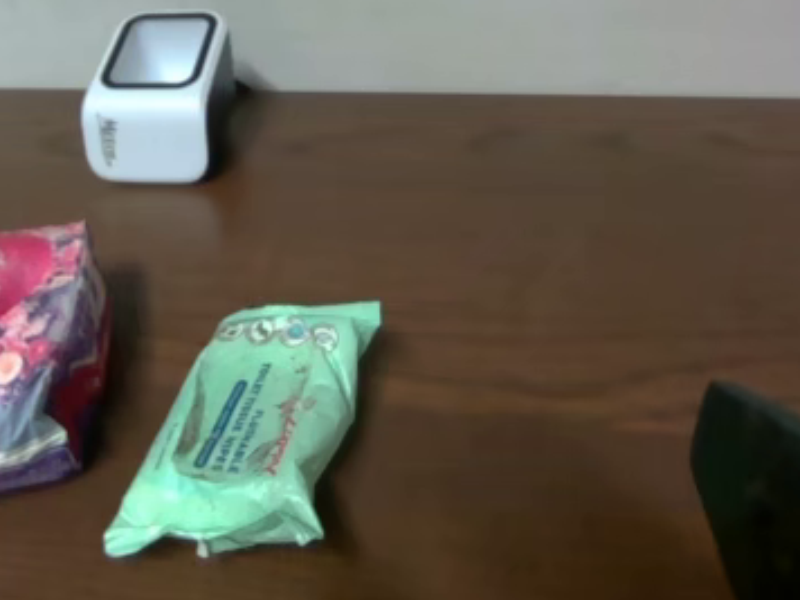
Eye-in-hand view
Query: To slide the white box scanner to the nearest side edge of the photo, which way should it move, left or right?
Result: Left
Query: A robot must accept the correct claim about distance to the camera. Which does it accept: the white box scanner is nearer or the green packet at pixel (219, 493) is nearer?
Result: The green packet is nearer
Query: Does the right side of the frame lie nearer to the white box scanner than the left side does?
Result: No
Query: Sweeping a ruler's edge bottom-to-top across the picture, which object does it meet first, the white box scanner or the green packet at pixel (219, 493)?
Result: The green packet
